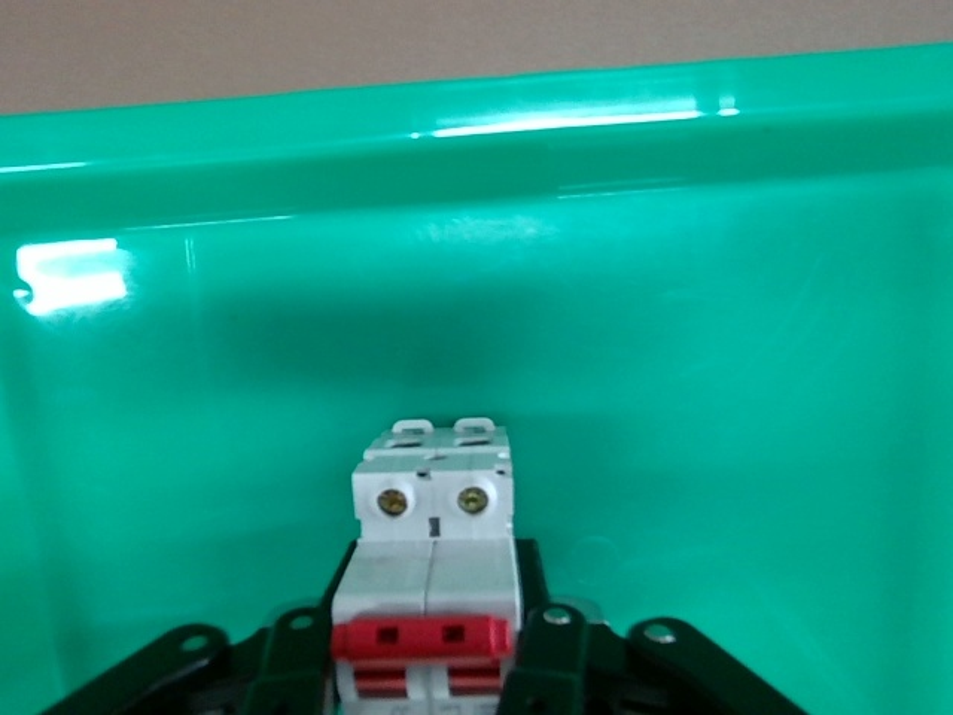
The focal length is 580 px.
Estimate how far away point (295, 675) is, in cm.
9.2
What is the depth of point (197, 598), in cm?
17.8
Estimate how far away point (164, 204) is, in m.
0.150
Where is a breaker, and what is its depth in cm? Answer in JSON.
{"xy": [428, 602], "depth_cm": 10.9}
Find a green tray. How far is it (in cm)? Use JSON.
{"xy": [679, 271], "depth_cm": 16.0}
